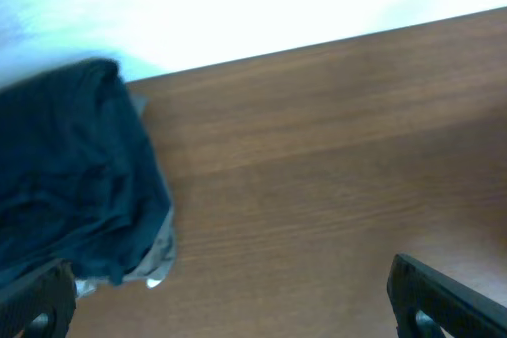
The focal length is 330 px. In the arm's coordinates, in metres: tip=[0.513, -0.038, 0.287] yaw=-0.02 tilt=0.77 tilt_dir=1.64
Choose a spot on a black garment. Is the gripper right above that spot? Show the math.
Black garment: at (38, 184)
Spot straight below the gripper: (255, 265)
Offset right in the image ~ -0.234 m
Offset up in the image ~ 0.081 m
Image right, in the arm's axes = (cos(yaw), sin(yaw)) = (cos(-0.02), sin(-0.02)) = (1.000, -0.020)
Image up, in the arm's axes = (-sin(yaw), cos(yaw)) = (0.020, 1.000)
Move = offset right * image right + offset up * image up = -0.234 * (1.000, -0.020) + 0.081 * (0.020, 1.000) = (-0.232, 0.086) m
New position = tip + move = (0.513, -0.038) + (-0.232, 0.086) = (0.281, 0.048) m
Length of the move = sqrt((-0.232)**2 + 0.086**2) = 0.247 m
Lined up (within 0.02 m)? 0.247 >= 0.02, so no
